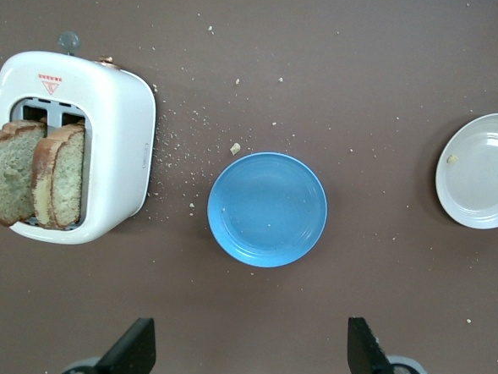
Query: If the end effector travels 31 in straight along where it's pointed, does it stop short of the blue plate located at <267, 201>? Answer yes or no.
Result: No.
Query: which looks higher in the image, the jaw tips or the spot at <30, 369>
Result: The jaw tips.
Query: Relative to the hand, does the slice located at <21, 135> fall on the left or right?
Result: Left.
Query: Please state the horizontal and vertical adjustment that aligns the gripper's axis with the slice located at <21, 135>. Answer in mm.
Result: Left: 255 mm and up: 115 mm.
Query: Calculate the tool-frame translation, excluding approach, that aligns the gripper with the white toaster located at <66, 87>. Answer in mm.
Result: Left: 218 mm and up: 169 mm.
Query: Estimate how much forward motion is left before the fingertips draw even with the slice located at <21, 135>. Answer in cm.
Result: 18.8 cm.
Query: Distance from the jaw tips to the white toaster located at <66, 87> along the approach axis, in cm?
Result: 20.8 cm.
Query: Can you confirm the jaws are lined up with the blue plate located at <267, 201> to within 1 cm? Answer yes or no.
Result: No.
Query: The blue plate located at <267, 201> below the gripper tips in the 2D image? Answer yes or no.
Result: No.
